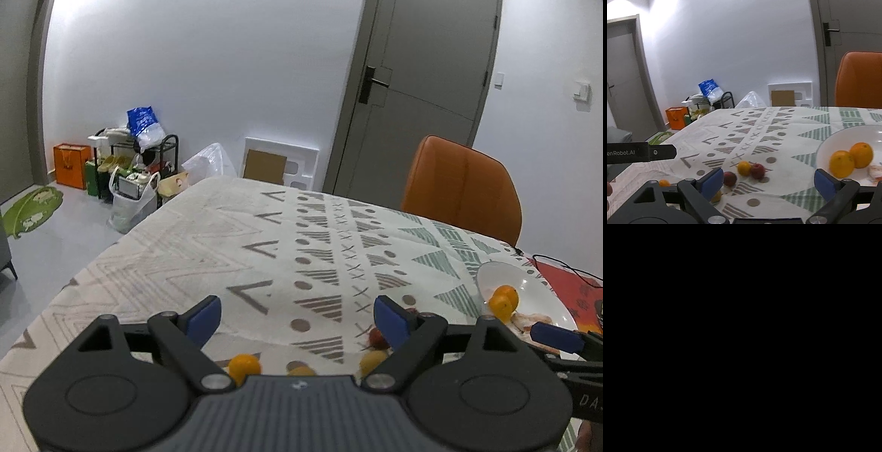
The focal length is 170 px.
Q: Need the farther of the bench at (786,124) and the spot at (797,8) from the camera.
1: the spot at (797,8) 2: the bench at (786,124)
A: 1
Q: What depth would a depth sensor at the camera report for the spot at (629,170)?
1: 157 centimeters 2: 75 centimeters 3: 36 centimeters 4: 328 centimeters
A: 3
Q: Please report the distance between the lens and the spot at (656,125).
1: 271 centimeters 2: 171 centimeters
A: 1
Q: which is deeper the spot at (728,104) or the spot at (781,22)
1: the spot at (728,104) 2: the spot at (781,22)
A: 1
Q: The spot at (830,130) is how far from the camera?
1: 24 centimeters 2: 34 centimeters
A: 2
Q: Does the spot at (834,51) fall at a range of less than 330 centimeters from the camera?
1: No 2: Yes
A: 2
